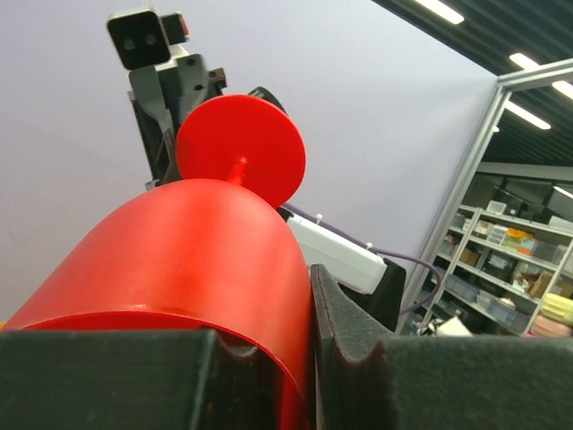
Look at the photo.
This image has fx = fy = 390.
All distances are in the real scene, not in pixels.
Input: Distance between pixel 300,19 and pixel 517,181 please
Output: Straight line: 489.7 centimetres.
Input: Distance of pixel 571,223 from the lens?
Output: 392.7 centimetres or so.
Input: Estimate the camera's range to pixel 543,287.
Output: Its depth is about 392.8 centimetres.
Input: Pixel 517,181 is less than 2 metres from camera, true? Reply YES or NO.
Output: NO
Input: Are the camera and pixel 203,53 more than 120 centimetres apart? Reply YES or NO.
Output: NO
